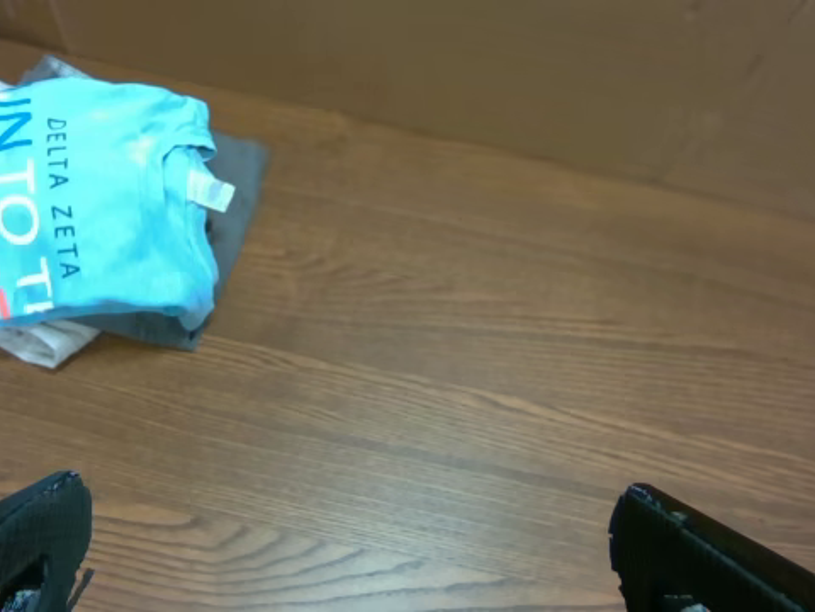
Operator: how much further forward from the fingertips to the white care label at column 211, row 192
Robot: 426 mm more.
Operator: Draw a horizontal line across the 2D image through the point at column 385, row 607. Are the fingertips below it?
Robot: No.
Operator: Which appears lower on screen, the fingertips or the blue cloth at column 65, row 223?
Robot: The fingertips are lower in the photo.
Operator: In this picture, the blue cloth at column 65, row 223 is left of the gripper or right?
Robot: Left, I think.
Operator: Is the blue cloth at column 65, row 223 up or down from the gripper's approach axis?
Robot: You'd move down.
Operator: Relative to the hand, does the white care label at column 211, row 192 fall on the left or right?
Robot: That's left.
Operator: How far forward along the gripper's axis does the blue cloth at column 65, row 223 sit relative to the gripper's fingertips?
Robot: Around 343 mm to go.
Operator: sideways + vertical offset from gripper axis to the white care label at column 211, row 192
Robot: It's 132 mm left and 55 mm down.
